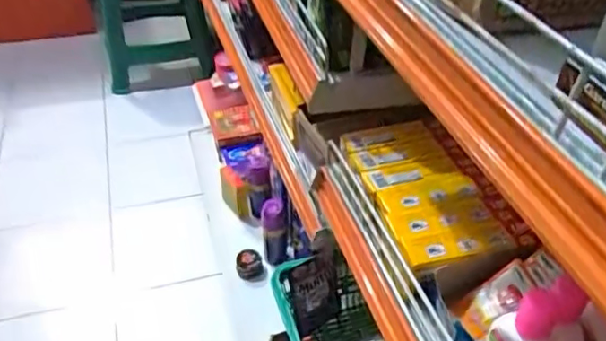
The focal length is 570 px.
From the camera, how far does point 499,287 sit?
1.510ft

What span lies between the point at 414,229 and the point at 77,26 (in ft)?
7.20

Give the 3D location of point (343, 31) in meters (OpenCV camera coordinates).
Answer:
(0.040, -0.133, 0.555)

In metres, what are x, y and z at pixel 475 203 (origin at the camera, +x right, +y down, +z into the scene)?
(0.165, 0.031, 0.532)

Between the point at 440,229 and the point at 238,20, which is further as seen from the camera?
the point at 238,20

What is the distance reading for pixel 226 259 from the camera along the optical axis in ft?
4.41

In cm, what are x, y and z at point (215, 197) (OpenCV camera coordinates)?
(-22.1, 7.1, 145.0)

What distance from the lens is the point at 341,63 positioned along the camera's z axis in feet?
1.98

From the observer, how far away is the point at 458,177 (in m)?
0.56

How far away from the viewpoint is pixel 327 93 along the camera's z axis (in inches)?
24.05

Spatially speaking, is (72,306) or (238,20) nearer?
(238,20)

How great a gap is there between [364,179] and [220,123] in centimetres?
102.2

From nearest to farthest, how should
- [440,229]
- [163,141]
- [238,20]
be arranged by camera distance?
1. [440,229]
2. [238,20]
3. [163,141]

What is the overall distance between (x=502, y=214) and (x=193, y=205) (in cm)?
112.3

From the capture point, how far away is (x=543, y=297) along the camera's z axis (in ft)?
1.13

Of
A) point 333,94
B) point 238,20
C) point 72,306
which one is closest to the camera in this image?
point 333,94

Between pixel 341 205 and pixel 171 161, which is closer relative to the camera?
pixel 341 205

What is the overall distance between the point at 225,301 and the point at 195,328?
0.524 ft

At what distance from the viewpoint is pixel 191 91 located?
1.82 meters

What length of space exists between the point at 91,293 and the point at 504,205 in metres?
1.42

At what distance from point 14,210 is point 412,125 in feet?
5.22

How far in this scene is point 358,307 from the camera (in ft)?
2.59

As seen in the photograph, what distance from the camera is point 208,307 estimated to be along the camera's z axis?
143.3cm
